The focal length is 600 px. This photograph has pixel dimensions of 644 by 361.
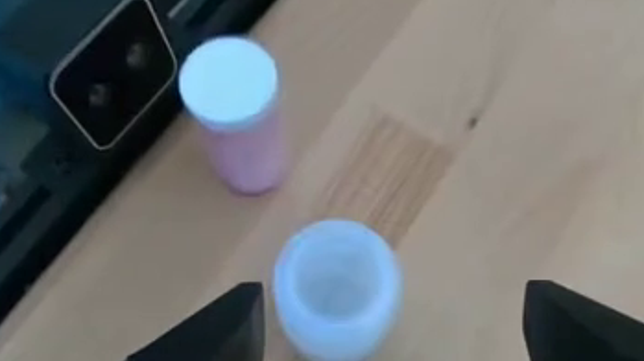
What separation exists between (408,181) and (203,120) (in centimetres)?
8.7

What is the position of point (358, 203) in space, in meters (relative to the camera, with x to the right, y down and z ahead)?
(0.014, 0.008, 0.217)

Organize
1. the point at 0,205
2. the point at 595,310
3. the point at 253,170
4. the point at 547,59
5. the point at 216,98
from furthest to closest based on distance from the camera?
the point at 547,59
the point at 0,205
the point at 253,170
the point at 216,98
the point at 595,310

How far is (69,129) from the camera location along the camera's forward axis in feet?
0.63

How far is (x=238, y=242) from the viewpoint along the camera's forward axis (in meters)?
0.21

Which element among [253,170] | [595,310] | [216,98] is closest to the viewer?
[595,310]

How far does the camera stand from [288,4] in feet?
0.83

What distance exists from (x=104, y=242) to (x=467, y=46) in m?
0.16

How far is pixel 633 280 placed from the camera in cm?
20.5

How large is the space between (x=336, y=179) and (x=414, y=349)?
0.07m

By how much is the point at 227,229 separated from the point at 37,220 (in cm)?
6.6

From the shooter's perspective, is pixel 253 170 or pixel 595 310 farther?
pixel 253 170

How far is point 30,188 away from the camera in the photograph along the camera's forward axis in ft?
0.71

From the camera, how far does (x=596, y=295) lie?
0.20 m

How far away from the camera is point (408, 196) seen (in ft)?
0.72

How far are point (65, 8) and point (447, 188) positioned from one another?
138 mm

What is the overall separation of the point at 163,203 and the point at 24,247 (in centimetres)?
4.8

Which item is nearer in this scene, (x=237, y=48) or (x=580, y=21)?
(x=237, y=48)

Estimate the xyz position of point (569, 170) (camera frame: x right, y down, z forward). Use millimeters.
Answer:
(93, -4, 222)

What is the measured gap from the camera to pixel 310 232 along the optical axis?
0.492ft

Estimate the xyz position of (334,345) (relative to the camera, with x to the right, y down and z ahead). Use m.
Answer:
(0.003, 0.040, 0.144)

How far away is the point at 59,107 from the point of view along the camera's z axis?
183mm

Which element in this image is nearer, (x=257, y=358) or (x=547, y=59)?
(x=257, y=358)
